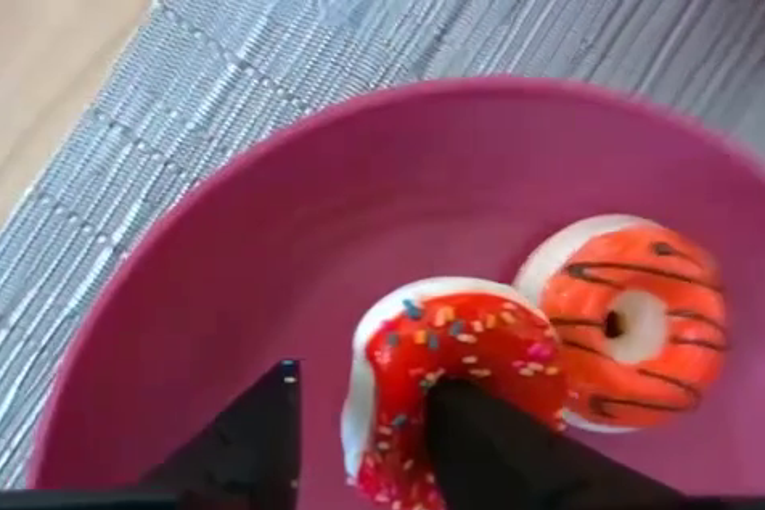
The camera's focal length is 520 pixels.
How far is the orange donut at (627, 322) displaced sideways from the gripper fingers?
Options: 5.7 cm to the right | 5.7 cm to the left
5.7 cm to the right
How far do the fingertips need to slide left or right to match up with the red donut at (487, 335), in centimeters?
1.9 cm to the right
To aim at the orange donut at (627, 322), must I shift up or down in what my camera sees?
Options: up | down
up
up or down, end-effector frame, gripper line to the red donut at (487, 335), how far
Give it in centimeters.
1.7 cm up
